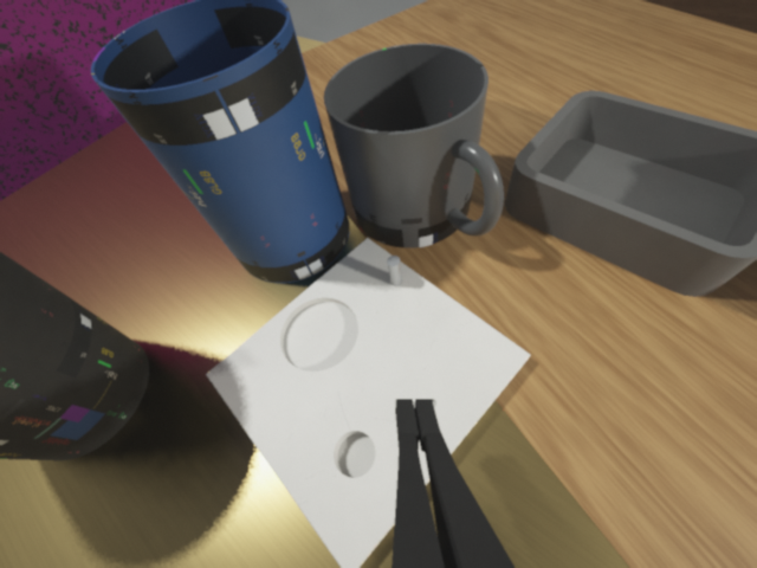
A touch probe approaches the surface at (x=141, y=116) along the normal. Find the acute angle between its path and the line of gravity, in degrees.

90

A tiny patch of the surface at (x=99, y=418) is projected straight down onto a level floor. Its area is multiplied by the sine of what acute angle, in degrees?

4

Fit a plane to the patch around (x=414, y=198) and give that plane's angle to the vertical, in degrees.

1

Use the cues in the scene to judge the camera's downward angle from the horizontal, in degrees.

57

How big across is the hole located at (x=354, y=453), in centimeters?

2.1

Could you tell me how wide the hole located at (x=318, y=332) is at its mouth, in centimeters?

4.9

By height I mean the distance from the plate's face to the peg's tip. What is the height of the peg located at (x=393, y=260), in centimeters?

2.3

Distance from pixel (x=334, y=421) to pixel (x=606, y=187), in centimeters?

25.0

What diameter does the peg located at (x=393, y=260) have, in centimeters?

0.8

